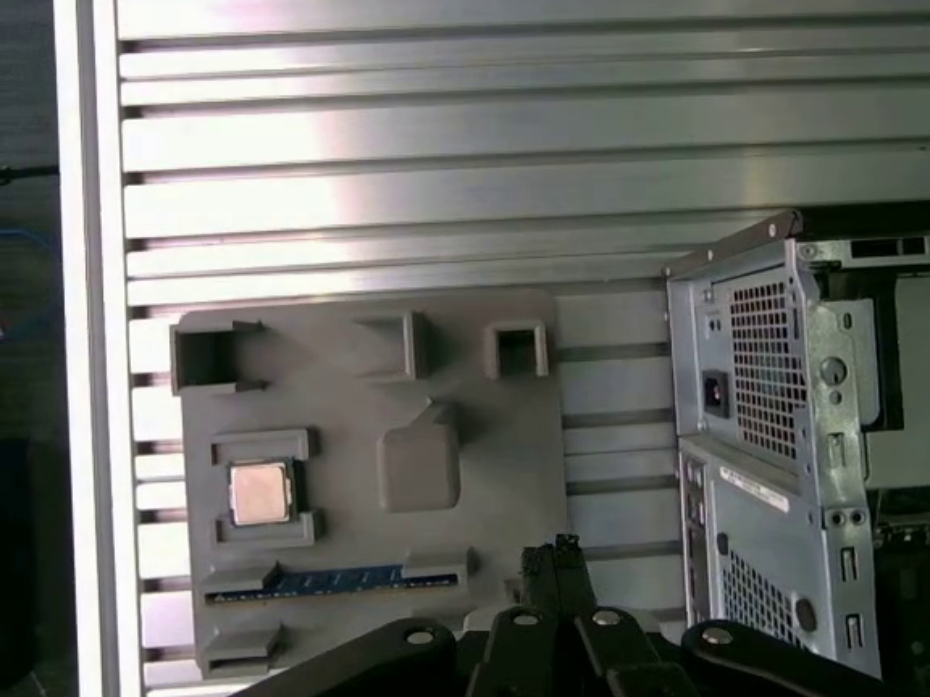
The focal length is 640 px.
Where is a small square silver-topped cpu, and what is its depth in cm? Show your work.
Position in the image: (260, 484)
Endpoints: (230, 493), (291, 493)
Apparent size = 291 - 230 = 61 px
Physical size ≈ 3.4 cm
Distance from the camera = focal length × physical size / apparent size = 640 × 3.4 / 61 = 35.7 cm
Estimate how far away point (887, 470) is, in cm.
22.8
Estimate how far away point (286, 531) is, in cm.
35.6
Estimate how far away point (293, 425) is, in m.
0.368
